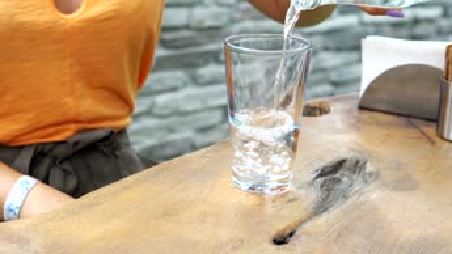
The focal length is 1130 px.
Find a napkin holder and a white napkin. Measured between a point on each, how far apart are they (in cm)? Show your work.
Napkin holder: pixel (405, 92), depth ~ 127.3 cm
White napkin: pixel (397, 55), depth ~ 127.8 cm
Difference across the image ~ 4.2 cm
Depth difference = 127.8 - 127.3 = 0.5 cm
Distance = sqrt(difference across the image**2 + depth difference**2) = sqrt(4.2**2 + 0.5**2) = 4.2 cm
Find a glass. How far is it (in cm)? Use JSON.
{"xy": [265, 108], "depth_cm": 108.2}
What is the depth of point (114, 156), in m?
1.329
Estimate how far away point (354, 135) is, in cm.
121.7
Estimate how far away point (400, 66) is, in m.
1.275
